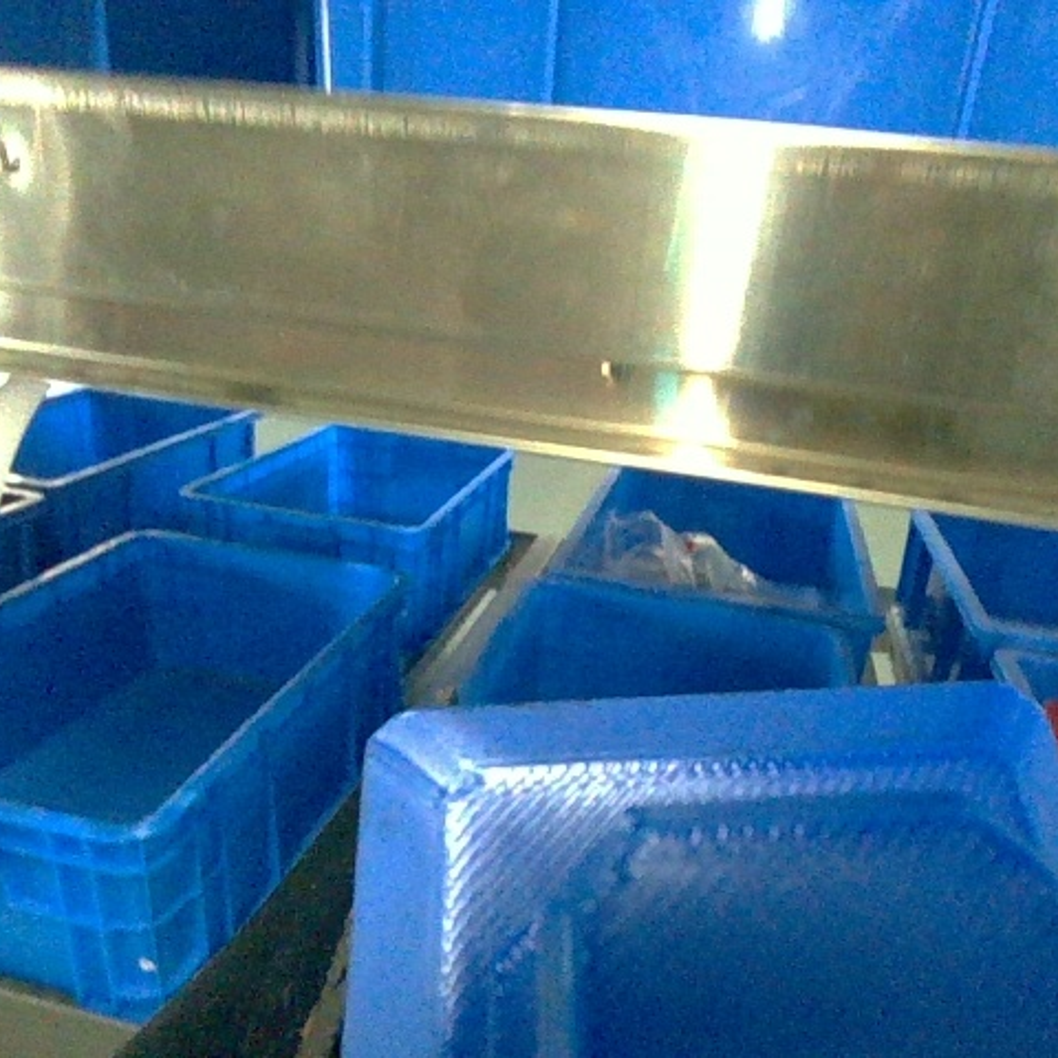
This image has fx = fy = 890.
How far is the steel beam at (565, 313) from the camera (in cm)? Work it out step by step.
Physical span ≈ 9.9 cm
Opposite edges: (550, 452), (587, 112)
Apparent span = √((587 − 550)² + (452 − 112)²) = 342 px
Depth = focal length × physical span / apparent span = 890 × 9.9 / 342 = 25.8 cm
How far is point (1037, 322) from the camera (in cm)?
23.9
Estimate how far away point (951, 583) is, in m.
1.003
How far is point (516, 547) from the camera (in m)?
1.446
